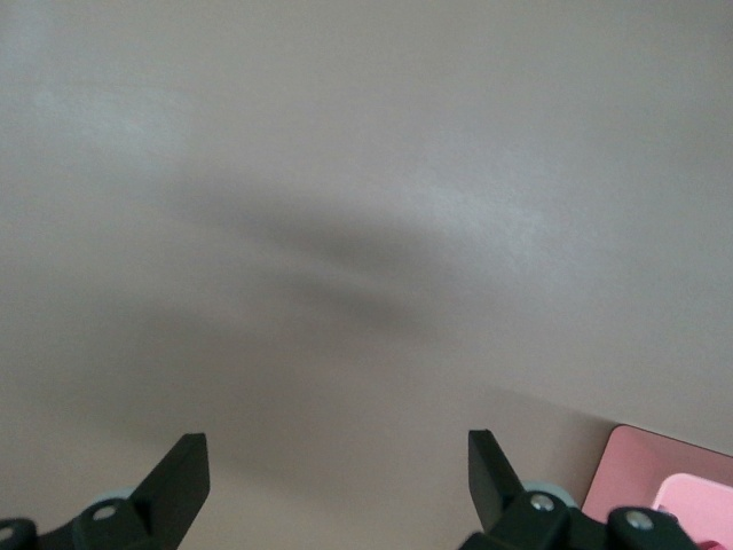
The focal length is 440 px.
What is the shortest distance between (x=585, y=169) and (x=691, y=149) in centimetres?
8.9

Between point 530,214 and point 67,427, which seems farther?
point 67,427

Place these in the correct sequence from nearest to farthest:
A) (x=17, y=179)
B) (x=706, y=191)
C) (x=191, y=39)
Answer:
(x=706, y=191) < (x=191, y=39) < (x=17, y=179)

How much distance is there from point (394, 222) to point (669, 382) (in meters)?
0.294

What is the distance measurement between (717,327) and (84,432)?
0.637 meters

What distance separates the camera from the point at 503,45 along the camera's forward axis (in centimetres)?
38.9

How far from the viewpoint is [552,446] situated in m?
0.423

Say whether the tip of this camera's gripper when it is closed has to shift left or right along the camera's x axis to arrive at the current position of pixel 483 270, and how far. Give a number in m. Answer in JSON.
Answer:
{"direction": "right", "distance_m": 0.117}

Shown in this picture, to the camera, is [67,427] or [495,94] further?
[67,427]

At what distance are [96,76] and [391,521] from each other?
532 mm

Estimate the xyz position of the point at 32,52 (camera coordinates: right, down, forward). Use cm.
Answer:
(-33.3, -22.2, 43.5)

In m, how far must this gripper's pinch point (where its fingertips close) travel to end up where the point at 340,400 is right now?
0.283

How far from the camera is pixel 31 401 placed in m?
0.474

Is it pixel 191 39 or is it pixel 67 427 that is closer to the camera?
pixel 191 39

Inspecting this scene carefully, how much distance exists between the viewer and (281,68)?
412 millimetres

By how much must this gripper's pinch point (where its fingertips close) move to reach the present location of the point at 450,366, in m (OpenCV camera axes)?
(0.089, 0.026, 0.261)

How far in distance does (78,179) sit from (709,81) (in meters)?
0.592

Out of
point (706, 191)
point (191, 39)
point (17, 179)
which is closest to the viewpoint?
point (706, 191)

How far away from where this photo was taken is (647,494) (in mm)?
330

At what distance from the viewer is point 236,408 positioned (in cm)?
45.2

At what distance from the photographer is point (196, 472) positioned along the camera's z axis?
0.463 ft

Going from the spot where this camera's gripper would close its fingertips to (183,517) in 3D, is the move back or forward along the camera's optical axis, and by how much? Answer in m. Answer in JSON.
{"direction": "back", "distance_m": 0.033}

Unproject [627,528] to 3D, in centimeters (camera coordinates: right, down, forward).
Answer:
(5.5, 5.4, 9.4)

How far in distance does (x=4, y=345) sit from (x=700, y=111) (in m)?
0.717

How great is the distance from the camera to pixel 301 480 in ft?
1.484

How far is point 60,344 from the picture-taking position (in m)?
0.464

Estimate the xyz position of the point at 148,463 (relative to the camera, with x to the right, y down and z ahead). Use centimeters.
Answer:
(-23.5, 19.9, 46.8)
